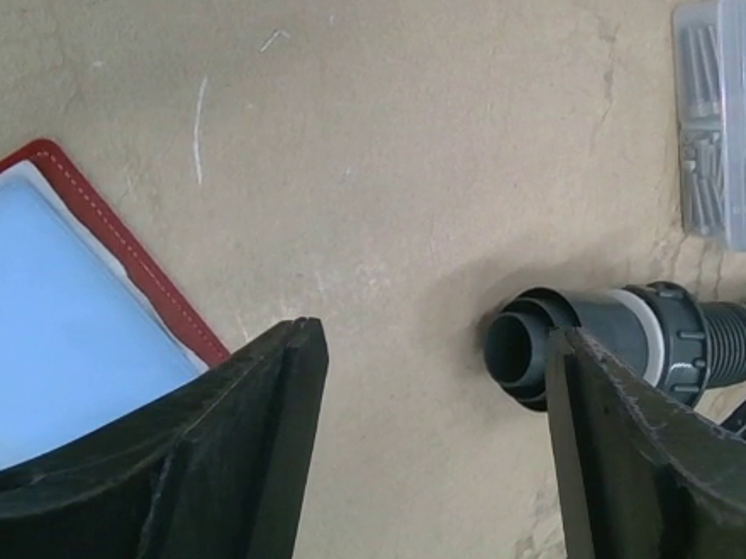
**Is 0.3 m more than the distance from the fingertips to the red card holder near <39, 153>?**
yes

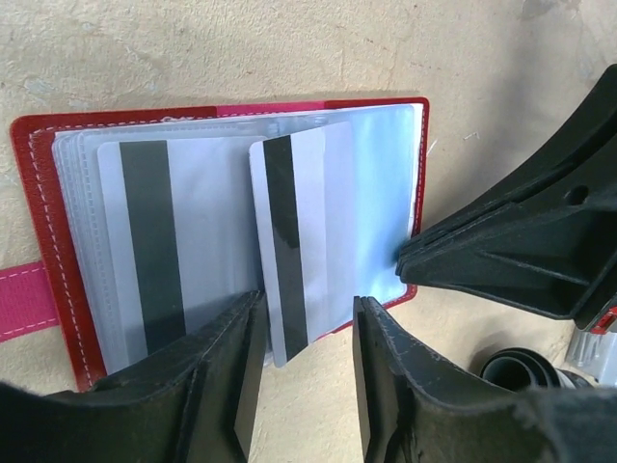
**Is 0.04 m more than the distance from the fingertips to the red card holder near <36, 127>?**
no

